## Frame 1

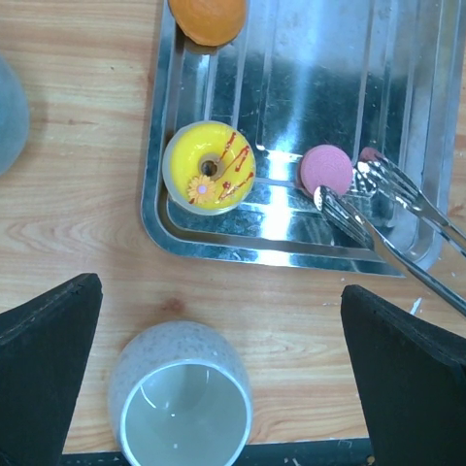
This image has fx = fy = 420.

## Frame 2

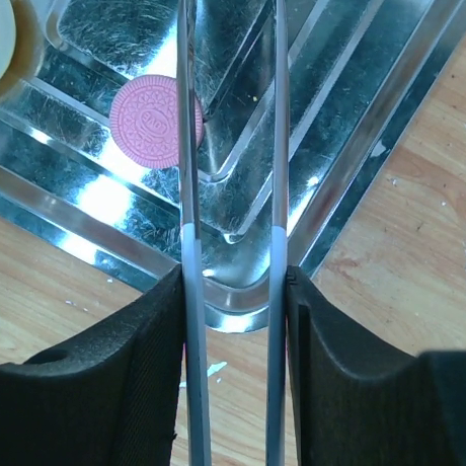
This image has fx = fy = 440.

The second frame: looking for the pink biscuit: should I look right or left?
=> left
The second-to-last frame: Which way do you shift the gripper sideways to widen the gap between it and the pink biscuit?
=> left
